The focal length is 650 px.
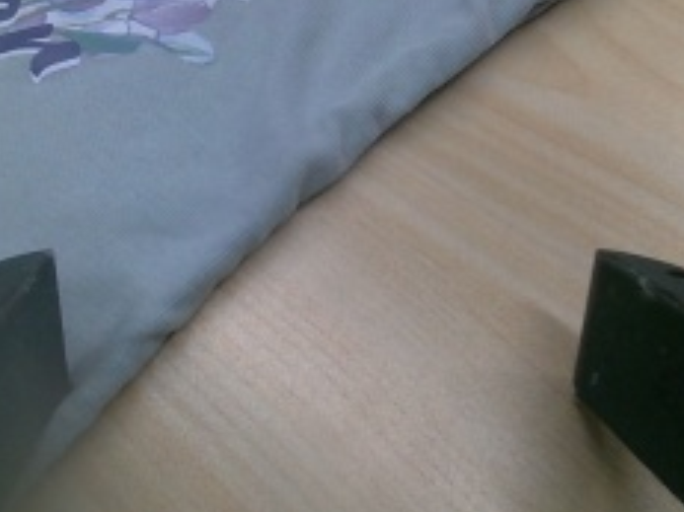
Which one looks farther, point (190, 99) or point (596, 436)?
point (190, 99)

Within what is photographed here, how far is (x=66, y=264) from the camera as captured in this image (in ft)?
0.350

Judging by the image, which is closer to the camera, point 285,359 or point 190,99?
point 285,359

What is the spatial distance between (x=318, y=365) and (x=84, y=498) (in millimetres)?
41

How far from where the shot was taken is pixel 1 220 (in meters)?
0.110

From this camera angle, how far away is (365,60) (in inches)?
5.23

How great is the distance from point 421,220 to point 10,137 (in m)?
0.080

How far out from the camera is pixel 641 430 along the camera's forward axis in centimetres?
8.1

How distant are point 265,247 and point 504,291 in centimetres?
4.2

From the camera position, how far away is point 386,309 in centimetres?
11.0

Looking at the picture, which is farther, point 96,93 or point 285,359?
point 96,93

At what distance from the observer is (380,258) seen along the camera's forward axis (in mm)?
114

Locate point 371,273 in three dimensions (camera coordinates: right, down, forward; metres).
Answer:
(0.005, 0.003, 0.113)

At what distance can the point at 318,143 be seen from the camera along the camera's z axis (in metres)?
0.118

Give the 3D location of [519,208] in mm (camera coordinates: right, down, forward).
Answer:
(32, -9, 122)

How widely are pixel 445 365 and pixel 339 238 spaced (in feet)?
0.093

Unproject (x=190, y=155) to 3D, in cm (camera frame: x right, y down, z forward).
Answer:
(-2.9, -1.9, 11.9)

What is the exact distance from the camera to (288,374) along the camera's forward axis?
4.06 inches

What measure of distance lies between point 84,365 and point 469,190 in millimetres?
75

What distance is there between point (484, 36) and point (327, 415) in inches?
3.21

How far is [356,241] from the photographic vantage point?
0.116m
